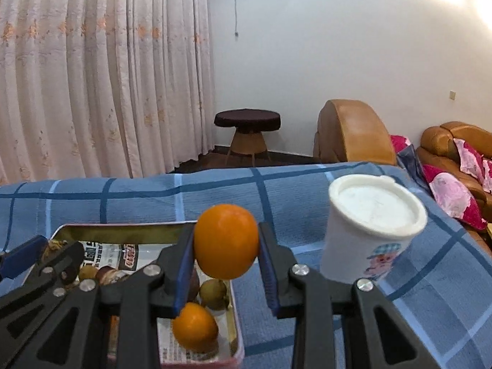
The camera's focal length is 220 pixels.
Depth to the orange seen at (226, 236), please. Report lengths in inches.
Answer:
~3.9 in.
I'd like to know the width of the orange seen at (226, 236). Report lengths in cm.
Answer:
~3.2 cm.
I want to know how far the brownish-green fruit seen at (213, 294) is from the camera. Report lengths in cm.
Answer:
~16.2 cm.
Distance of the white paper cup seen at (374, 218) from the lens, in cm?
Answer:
~13.8 cm.
